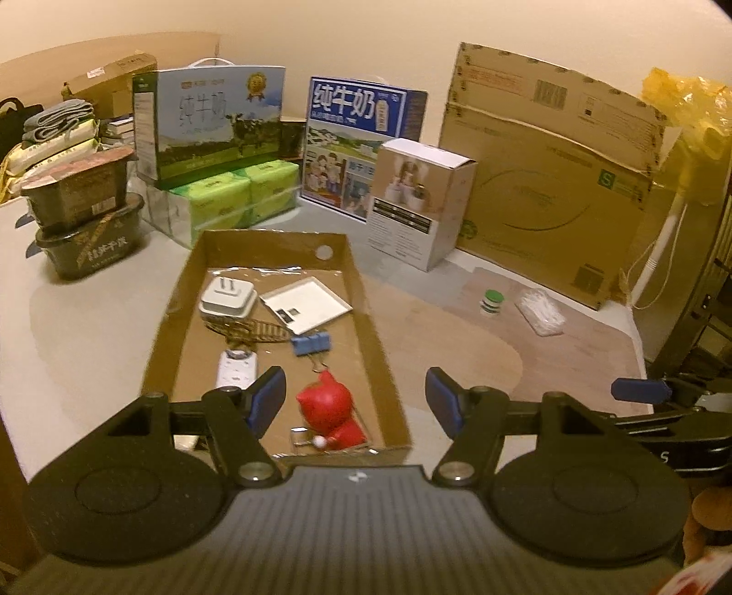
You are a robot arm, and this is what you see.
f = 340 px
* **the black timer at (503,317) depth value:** Can't see any black timer.
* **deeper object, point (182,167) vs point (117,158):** Point (182,167).
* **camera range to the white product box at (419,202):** 50.7 cm.
